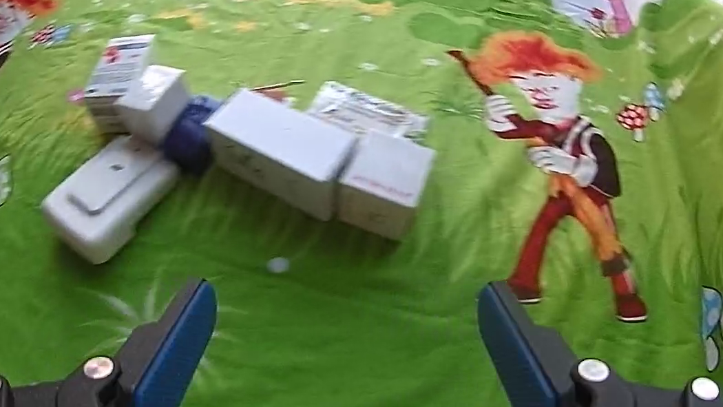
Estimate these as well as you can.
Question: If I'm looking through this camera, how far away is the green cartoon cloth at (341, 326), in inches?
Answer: Roughly 8.3 in.

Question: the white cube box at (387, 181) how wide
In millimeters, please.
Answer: The white cube box at (387, 181): about 42 mm.

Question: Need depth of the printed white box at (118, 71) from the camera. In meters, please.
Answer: It's roughly 0.265 m from the lens.

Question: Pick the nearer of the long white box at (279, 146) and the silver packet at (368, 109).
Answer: Should be the long white box.

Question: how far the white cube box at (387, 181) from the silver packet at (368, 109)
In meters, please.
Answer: Around 0.066 m, point to point.

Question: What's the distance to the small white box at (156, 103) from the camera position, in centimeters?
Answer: 23.8 cm, roughly.

